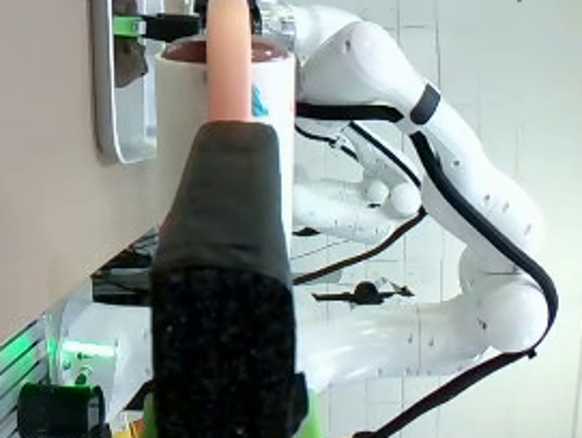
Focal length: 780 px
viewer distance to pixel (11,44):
60.3 centimeters
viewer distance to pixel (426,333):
108.1 centimeters
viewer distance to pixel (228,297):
9.8 centimeters
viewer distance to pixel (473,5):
378.3 centimeters
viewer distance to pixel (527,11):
374.7 centimeters
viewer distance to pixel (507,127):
382.7 centimeters
